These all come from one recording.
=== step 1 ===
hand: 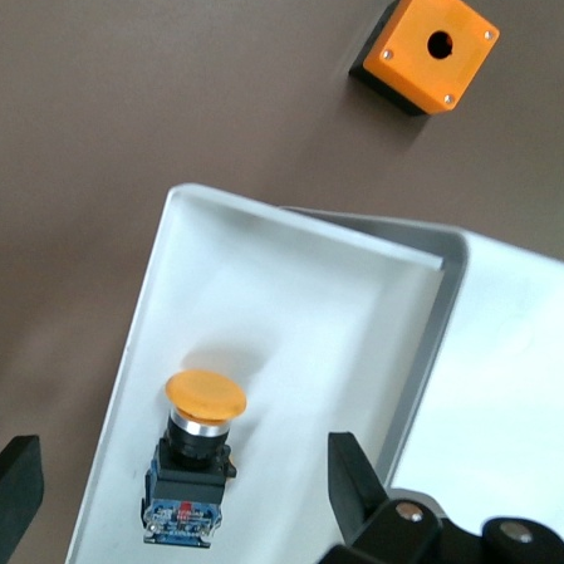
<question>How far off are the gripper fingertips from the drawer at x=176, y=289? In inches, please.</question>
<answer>Approximately 3.0 inches</answer>
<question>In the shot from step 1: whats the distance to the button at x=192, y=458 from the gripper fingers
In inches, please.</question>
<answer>Approximately 2.3 inches</answer>
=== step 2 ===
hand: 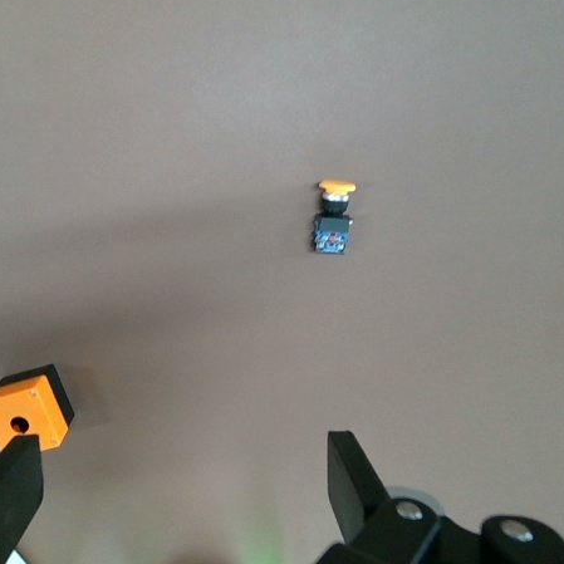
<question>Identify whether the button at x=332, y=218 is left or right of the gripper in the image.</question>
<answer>Right</answer>
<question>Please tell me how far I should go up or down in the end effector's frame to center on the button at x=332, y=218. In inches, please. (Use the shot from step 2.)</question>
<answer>Up: 2.7 inches</answer>
